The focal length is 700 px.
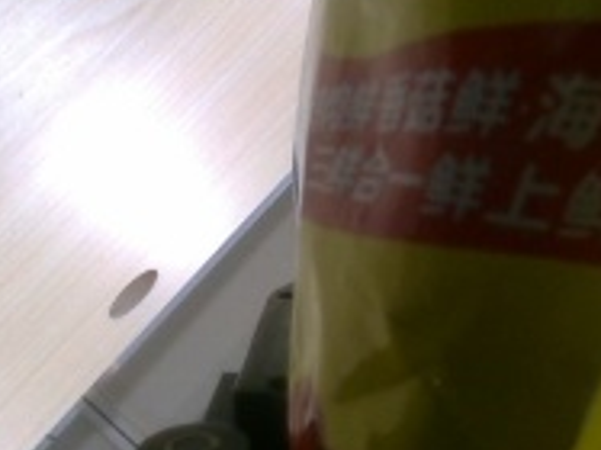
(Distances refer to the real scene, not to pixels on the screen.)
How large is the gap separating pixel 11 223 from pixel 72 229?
6.6 centimetres

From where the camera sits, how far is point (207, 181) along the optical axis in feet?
1.91

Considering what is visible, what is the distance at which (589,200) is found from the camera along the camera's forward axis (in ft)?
0.17

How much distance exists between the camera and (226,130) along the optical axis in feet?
1.76

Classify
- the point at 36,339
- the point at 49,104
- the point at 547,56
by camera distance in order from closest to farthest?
the point at 547,56
the point at 49,104
the point at 36,339

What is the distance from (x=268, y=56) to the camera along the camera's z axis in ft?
1.65

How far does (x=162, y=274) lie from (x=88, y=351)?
0.10 meters

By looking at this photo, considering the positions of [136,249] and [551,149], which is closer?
[551,149]

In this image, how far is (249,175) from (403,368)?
1.962 ft

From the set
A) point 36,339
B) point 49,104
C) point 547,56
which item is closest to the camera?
point 547,56

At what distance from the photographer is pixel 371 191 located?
6.3cm

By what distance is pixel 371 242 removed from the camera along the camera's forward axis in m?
0.06

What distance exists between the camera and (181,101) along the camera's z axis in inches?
17.69

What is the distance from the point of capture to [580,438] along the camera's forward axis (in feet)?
0.17

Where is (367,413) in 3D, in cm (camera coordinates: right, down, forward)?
(0.6, 1.7, 6.2)

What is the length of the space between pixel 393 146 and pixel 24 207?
365 mm

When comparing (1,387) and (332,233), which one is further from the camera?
(1,387)

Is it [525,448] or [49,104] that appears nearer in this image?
[525,448]

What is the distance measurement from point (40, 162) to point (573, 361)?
1.170 feet

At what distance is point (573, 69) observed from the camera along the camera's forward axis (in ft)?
0.17

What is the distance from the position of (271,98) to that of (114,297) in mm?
213

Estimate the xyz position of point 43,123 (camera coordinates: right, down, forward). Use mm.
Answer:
(-122, -48, 352)

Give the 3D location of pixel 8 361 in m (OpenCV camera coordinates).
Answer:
(-0.211, 0.100, 0.521)
